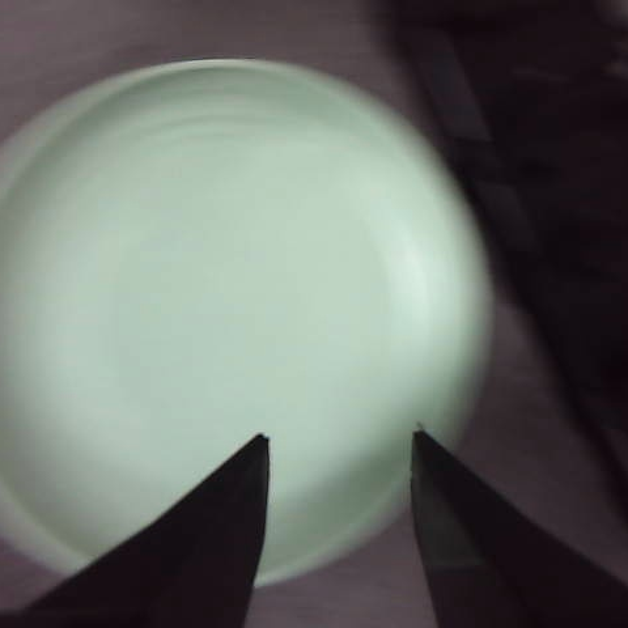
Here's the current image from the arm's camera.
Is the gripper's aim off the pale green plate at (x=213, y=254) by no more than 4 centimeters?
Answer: no
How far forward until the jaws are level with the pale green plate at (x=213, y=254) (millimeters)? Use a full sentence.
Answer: The axial distance from the jaws to the pale green plate at (x=213, y=254) is 147 millimeters.
